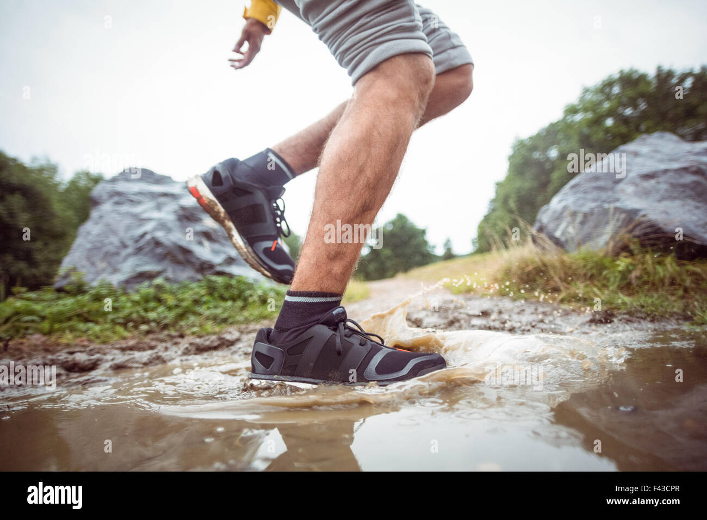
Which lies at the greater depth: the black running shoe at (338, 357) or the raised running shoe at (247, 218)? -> raised running shoe
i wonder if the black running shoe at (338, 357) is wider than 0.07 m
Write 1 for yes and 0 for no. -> 1
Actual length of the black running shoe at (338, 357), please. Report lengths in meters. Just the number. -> 0.280
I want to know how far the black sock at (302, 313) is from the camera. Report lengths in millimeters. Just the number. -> 598
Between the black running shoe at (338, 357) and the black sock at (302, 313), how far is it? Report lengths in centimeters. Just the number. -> 8.3
